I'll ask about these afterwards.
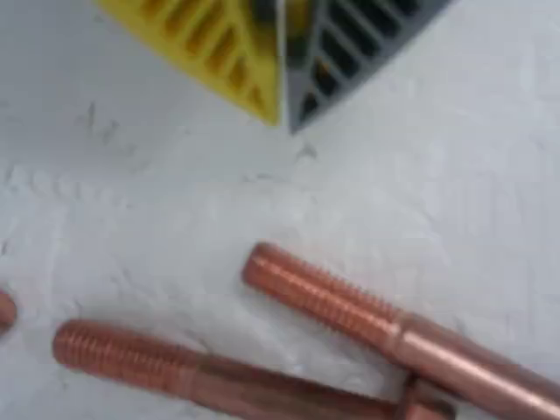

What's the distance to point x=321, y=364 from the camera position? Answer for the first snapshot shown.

137 mm

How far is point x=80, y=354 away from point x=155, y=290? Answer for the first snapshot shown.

30 mm

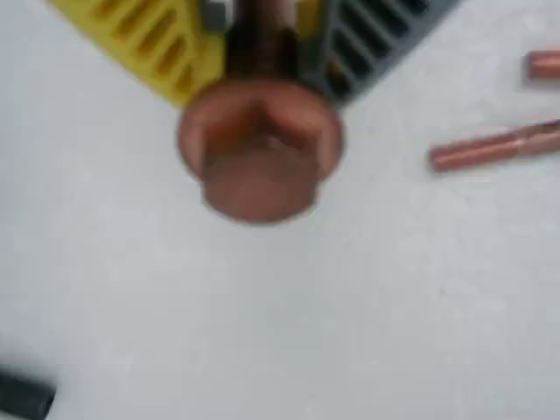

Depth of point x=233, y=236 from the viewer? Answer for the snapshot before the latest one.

143 mm

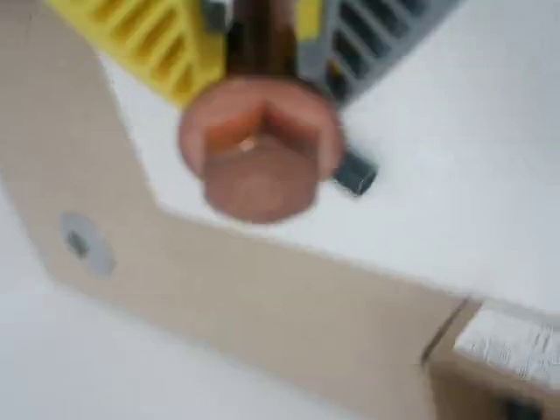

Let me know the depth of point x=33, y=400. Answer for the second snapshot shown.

225 mm

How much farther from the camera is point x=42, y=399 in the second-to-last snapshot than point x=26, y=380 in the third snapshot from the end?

90 mm

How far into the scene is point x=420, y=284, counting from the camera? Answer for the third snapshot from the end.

139 mm

